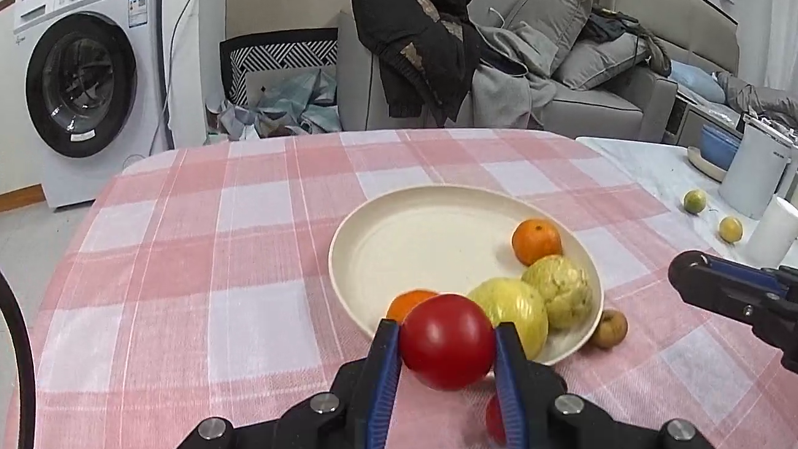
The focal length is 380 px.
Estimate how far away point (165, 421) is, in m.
0.147
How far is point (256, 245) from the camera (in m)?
0.279
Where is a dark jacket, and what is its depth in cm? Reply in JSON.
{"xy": [410, 2], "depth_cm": 85.8}
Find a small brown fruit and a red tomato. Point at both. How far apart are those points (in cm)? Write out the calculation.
Small brown fruit: pixel (611, 330), depth ≈ 23.2 cm
Red tomato: pixel (448, 335), depth ≈ 10.8 cm
Gap in the image plane ≈ 11.6 cm
Depth gap = 23.2 − 10.8 = 12.4 cm
Total distance = √(gap in the image plane² + depth gap²) = √(11.6² + 12.4²) = 17.0 cm
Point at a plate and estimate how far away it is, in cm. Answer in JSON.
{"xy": [444, 238], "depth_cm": 31.4}
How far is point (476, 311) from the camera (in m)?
0.117
